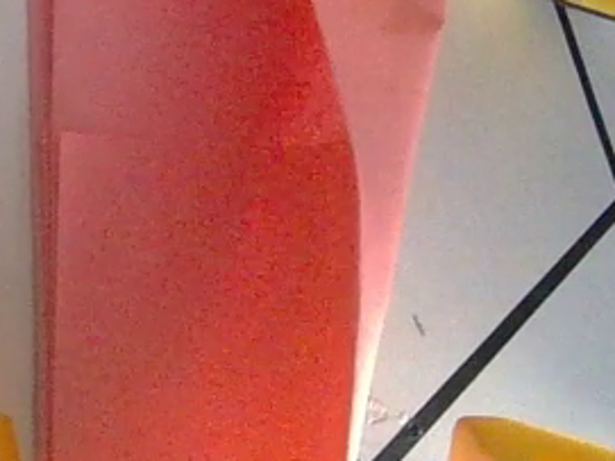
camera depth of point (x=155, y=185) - 11.6cm
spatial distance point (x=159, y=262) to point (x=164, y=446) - 2.3cm
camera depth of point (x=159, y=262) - 11.6cm
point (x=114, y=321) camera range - 11.1cm
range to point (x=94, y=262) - 11.0cm
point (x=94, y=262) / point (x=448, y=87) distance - 8.0cm
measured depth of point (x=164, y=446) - 11.6cm
